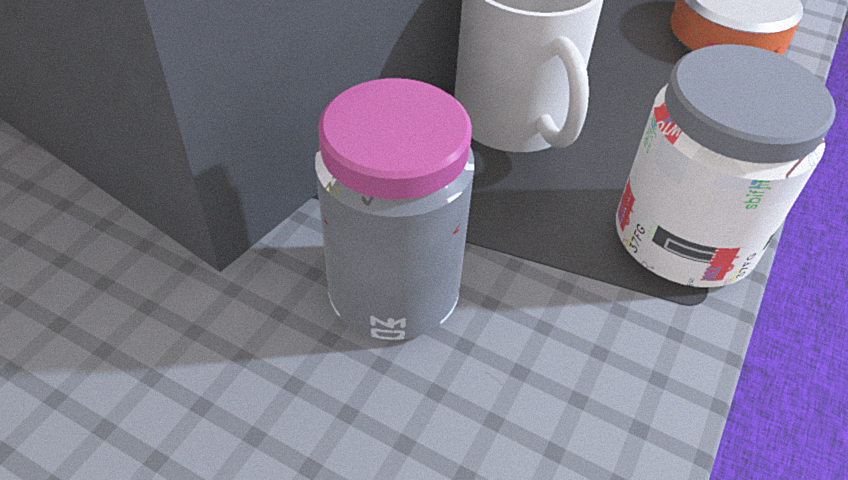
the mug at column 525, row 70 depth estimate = 40.3 centimetres
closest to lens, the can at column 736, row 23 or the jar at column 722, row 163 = The jar
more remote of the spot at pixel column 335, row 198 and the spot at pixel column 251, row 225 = The spot at pixel column 251, row 225
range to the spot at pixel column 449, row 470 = 31.2 centimetres
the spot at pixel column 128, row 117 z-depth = 33.0 centimetres
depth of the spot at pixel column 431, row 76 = 46.2 centimetres
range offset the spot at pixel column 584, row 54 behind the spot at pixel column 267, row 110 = 6.6 centimetres
